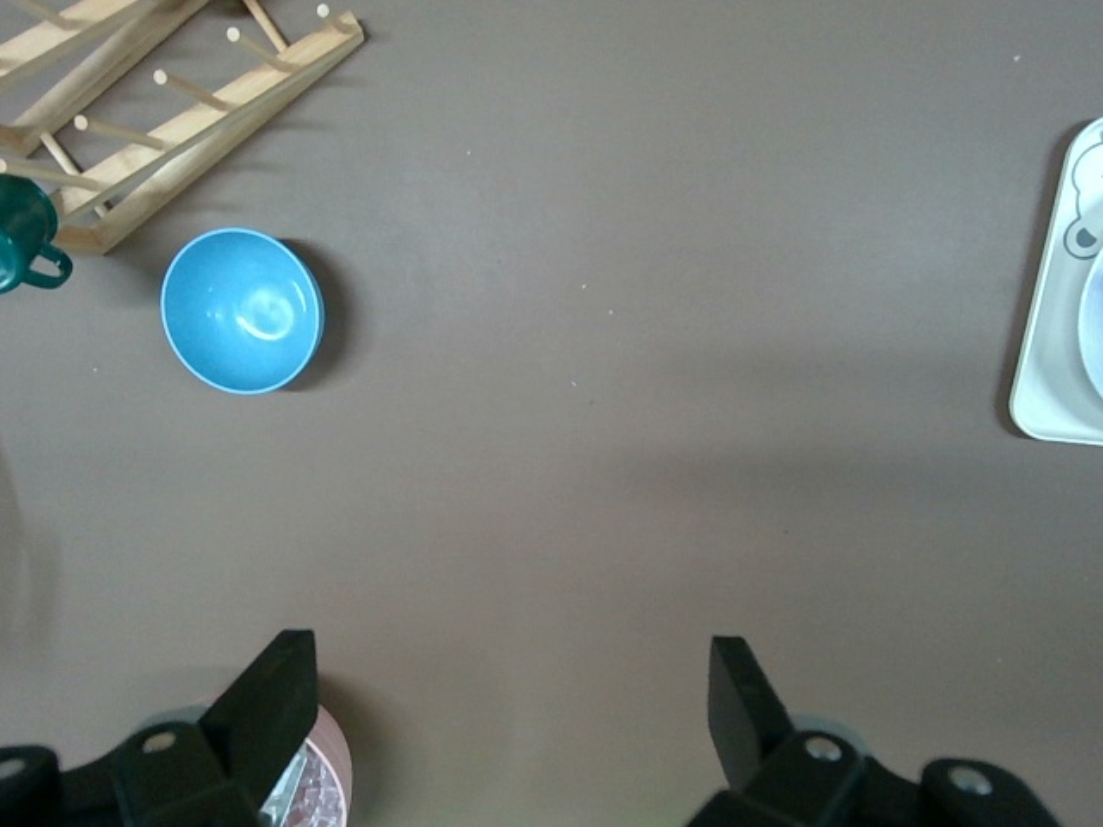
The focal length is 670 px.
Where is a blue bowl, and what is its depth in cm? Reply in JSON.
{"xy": [242, 309], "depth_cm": 58.5}
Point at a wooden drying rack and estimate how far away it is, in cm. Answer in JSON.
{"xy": [192, 124], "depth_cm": 52.6}
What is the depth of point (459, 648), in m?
0.650
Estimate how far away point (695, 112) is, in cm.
55.3
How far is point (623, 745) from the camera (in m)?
0.661
